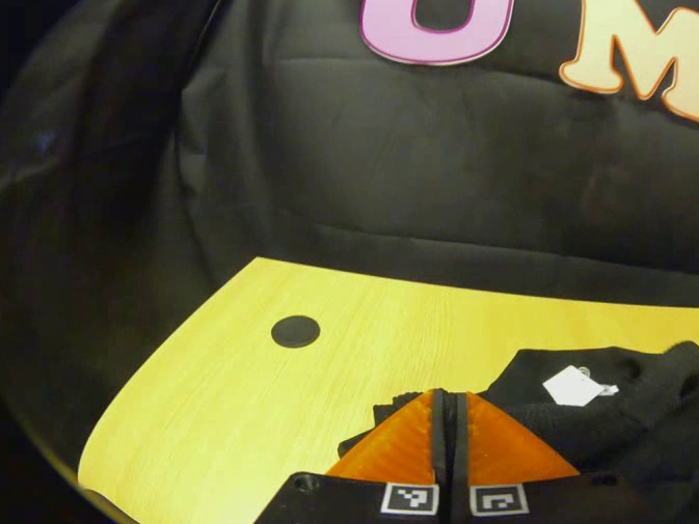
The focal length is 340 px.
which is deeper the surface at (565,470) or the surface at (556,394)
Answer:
surface at (556,394)
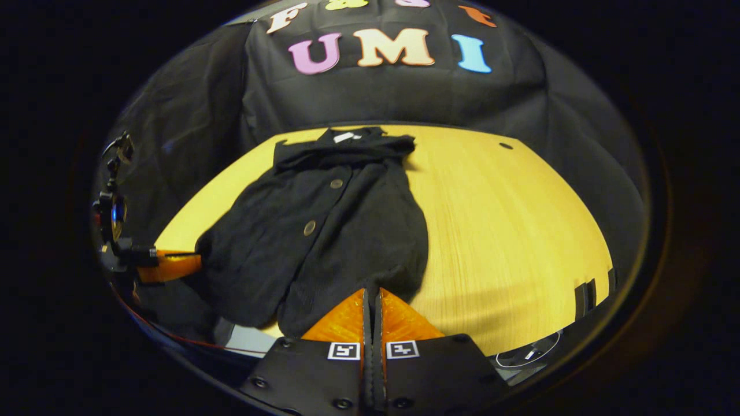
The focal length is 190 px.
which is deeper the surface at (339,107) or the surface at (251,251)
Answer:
surface at (339,107)
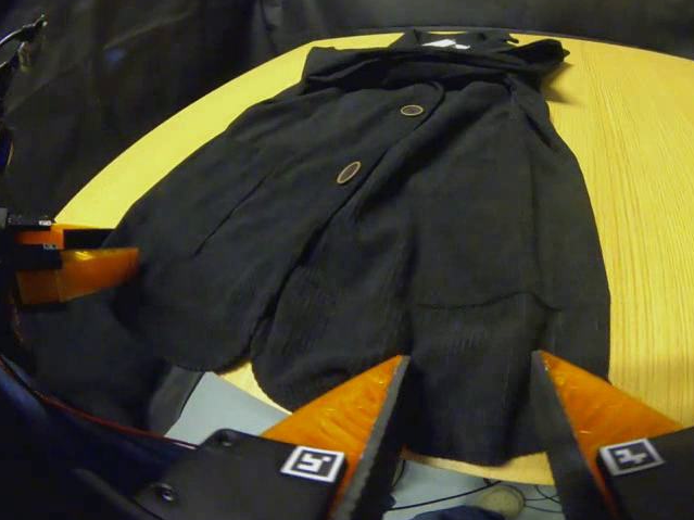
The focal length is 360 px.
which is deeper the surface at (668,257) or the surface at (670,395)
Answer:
surface at (668,257)
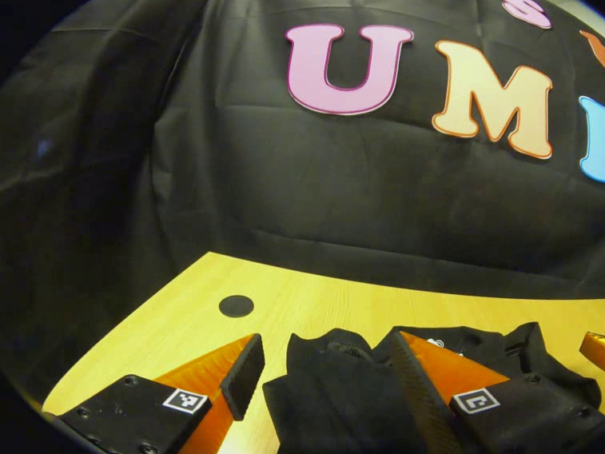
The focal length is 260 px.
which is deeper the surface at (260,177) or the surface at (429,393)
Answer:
surface at (260,177)
